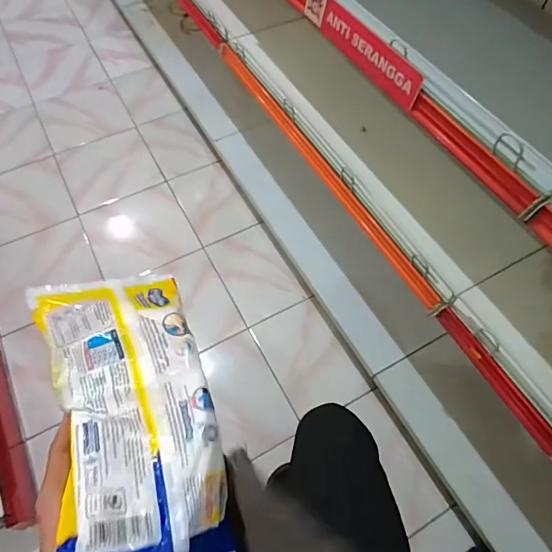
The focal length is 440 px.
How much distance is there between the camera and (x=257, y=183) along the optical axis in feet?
4.324

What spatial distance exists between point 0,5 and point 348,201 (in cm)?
192.6

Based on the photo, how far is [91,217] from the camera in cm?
133.6

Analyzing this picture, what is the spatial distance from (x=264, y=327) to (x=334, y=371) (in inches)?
8.79

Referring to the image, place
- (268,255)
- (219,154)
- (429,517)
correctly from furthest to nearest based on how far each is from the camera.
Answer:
(219,154) > (268,255) > (429,517)

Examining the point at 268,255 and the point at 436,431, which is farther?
the point at 268,255

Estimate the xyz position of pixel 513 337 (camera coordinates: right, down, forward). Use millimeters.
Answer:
(376, 97, 699)

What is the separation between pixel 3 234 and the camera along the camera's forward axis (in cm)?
131.2

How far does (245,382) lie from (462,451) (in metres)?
0.509

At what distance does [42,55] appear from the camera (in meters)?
1.664

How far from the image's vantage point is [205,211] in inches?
53.14

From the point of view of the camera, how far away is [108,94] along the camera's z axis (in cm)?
164.1

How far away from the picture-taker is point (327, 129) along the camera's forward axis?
914 mm

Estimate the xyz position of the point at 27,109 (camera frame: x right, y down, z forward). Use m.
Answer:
(-0.887, -0.596, 1.531)

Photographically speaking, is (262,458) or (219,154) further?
(219,154)

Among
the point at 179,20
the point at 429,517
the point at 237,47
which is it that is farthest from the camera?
the point at 179,20

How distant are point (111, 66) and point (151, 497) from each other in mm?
1740

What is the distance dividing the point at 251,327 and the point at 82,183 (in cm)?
73.2

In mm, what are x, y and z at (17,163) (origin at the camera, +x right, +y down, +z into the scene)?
(-877, -383, 1458)

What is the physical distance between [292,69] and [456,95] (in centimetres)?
64.6

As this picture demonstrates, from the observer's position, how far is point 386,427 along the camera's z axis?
965mm

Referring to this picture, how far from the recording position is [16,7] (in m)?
1.844

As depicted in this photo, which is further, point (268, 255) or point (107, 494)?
point (268, 255)
